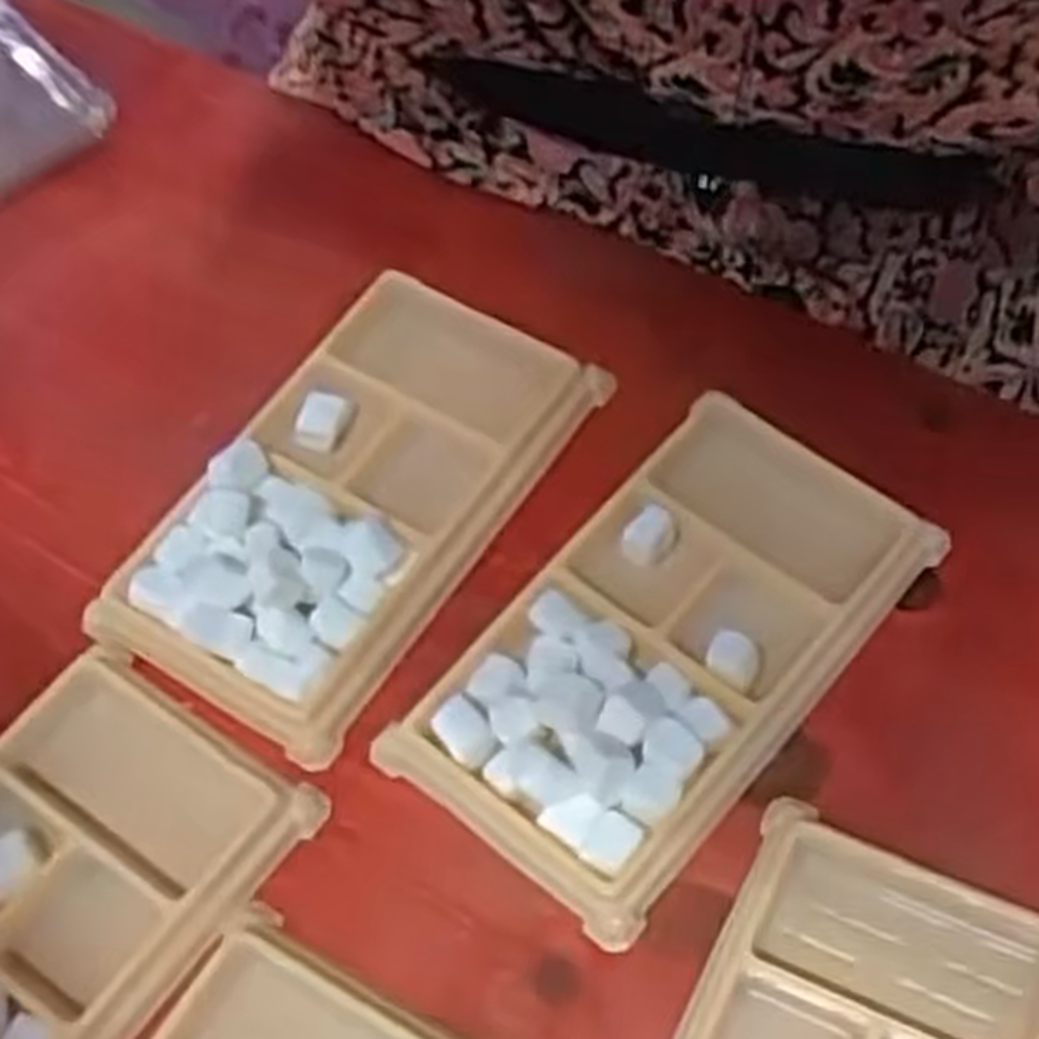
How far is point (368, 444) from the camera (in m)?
0.352
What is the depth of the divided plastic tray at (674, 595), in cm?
33.8
